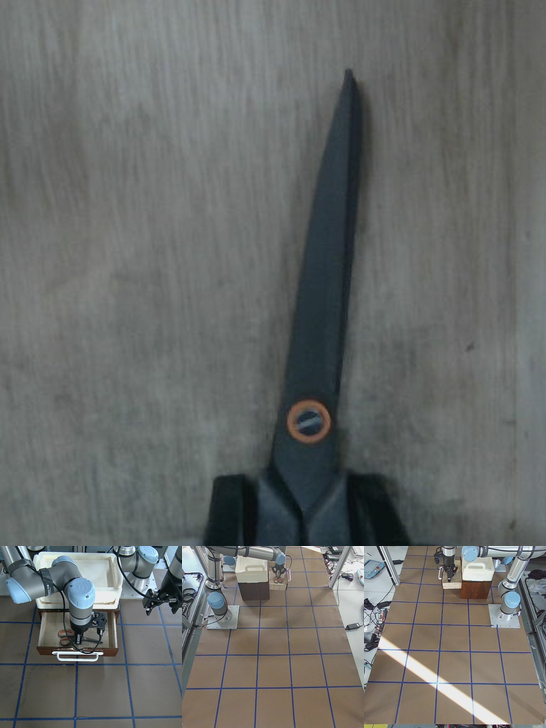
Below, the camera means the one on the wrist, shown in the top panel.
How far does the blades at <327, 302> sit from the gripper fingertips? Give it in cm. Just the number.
6.3
